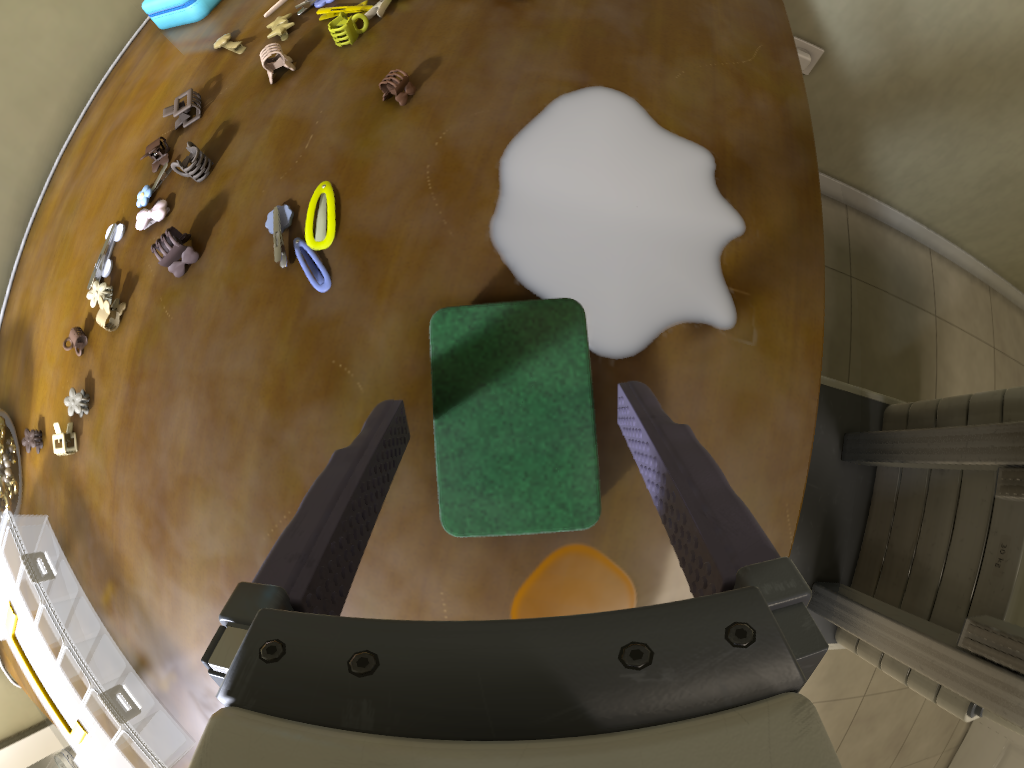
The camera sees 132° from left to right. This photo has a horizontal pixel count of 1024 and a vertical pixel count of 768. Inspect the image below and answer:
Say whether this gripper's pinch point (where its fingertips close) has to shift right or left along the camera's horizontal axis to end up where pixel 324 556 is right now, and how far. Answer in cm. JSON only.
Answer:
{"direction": "left", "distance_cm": 4.1}

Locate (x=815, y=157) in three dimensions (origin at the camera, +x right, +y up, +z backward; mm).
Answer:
(199, 148, -217)

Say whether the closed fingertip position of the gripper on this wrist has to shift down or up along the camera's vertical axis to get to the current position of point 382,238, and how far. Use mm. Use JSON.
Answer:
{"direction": "up", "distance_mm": 87}

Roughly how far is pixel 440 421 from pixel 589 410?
0.194 ft

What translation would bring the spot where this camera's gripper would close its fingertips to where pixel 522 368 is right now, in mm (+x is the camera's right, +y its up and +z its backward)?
(4, 16, -8)

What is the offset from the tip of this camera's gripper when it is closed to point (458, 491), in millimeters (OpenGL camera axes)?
(-21, -32, -4)

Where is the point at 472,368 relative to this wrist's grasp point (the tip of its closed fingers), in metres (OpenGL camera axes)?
(-0.016, 0.016, -0.009)

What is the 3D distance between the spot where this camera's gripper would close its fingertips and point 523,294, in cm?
7.0

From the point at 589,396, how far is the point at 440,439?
0.06m

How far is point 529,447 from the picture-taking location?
173mm

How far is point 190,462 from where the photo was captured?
0.21m

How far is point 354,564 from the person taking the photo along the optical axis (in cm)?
10.1

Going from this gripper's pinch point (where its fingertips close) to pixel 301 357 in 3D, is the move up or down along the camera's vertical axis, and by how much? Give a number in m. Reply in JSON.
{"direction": "up", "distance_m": 0.024}

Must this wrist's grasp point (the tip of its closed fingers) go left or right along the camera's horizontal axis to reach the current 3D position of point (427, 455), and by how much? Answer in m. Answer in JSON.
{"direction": "left", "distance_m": 0.040}

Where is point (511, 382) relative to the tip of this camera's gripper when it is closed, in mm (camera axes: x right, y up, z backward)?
(0, 11, -8)

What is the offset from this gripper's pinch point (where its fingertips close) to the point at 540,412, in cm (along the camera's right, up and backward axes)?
(1.1, -0.1, -0.6)

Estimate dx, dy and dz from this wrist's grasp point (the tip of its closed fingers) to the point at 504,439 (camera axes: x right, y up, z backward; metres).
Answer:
(-0.003, -0.011, -0.005)

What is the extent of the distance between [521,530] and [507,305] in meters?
0.09

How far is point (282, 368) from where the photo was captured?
214 millimetres

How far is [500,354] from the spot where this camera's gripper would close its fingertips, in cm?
2.4
